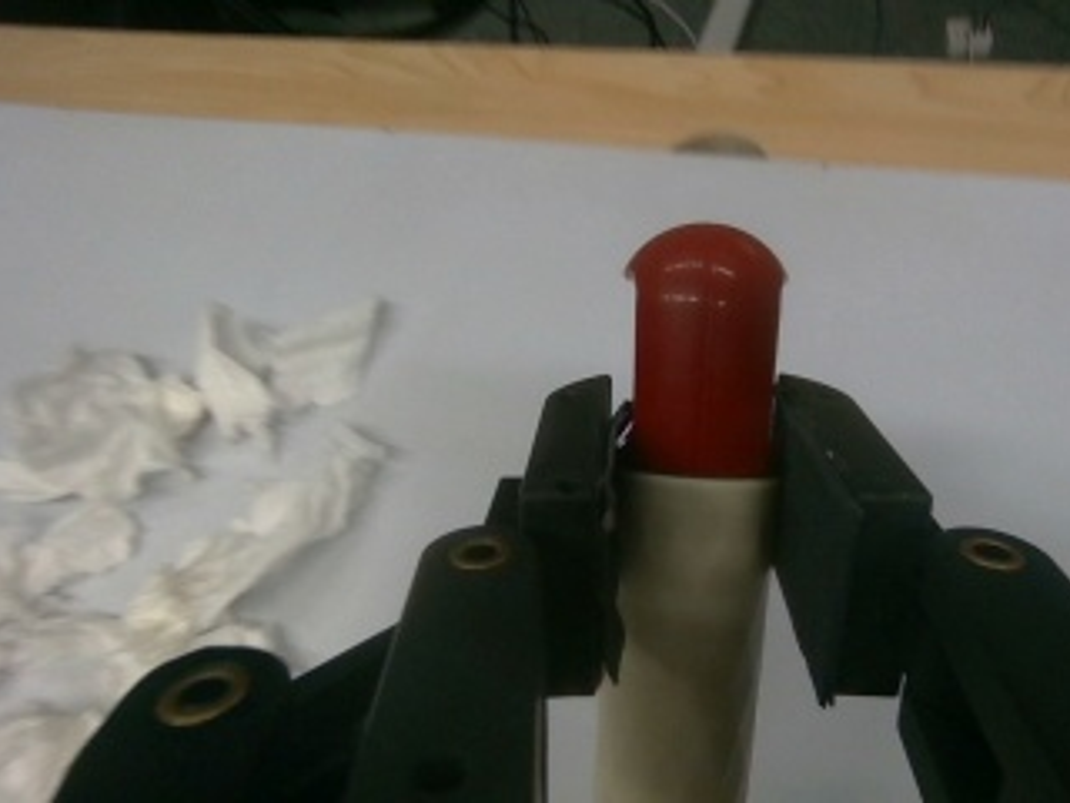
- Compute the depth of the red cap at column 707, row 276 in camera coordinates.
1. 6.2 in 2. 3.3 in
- 2
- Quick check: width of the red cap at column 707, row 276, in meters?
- 0.017 m.
